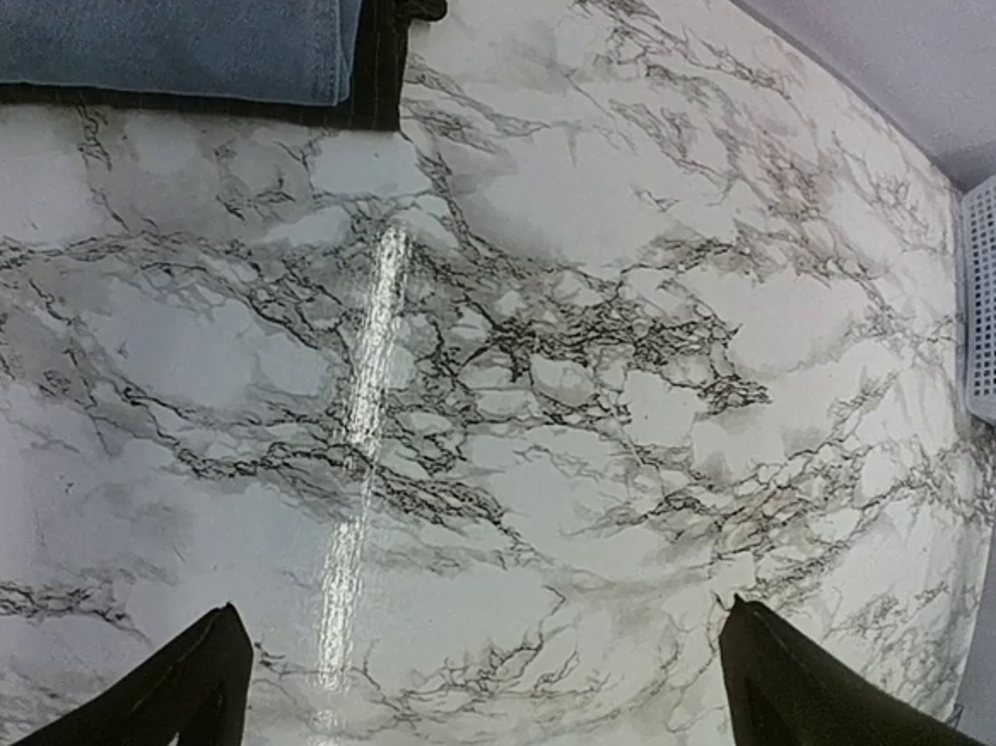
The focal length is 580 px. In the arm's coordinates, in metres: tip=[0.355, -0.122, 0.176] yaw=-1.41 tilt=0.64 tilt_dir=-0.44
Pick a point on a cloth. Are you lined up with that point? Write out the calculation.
Cloth: at (240, 12)
Going straight down, the gripper lands at: (340, 497)
Error right in the image ≈ -0.057 m
Error up in the image ≈ 0.199 m
Image right, in the arm's axes = (cos(yaw), sin(yaw)) = (cos(-1.41), sin(-1.41)) = (0.160, -0.987)
Image up, in the arm's axes = (-sin(yaw), cos(yaw)) = (0.987, 0.160)
Move = error right × image right + error up × image up = -0.057 × (0.160, -0.987) + 0.199 × (0.987, 0.160) = (0.187, 0.088) m
New position = tip + move = (0.355, -0.122) + (0.187, 0.088) = (0.542, -0.034) m
Distance to move = √(0.187² + 0.088²) = 0.207 m
Lined up (within 0.02 m)? 0.207 ≥ 0.02, so no
